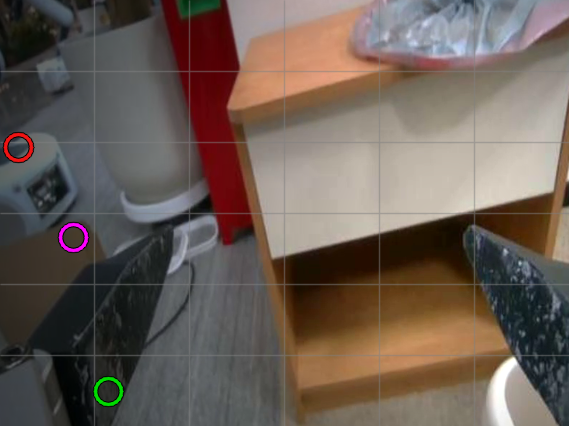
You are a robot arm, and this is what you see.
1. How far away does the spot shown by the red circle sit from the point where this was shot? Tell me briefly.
Close to 1.404m.
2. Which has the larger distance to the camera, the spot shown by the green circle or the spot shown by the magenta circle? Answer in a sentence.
That's the spot shown by the magenta circle.
